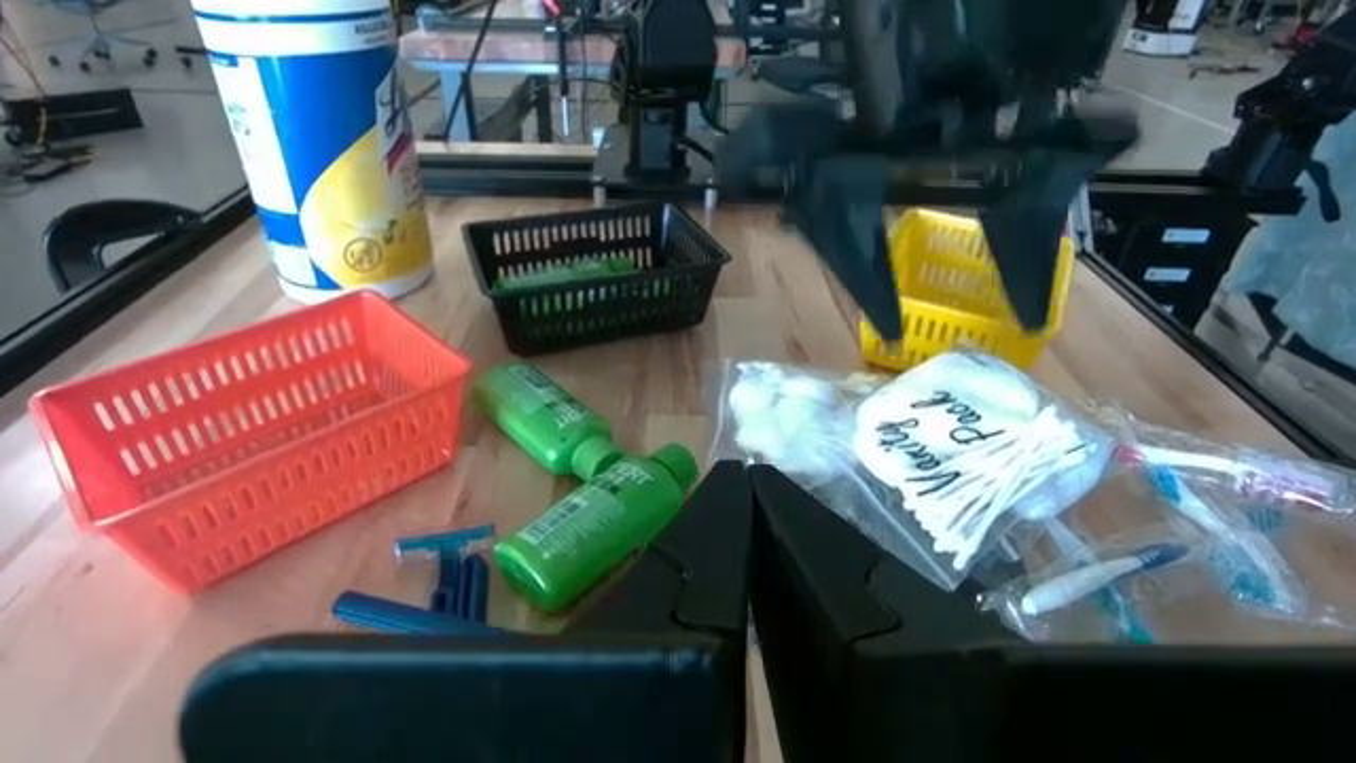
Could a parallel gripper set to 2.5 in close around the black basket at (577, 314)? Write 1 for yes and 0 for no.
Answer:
0
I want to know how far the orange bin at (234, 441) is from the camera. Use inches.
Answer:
14.0 in.
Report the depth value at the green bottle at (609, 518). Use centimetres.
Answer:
29.1 cm.
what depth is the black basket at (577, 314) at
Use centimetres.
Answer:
43.1 cm.
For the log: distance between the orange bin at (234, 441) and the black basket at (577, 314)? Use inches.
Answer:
7.8 in.
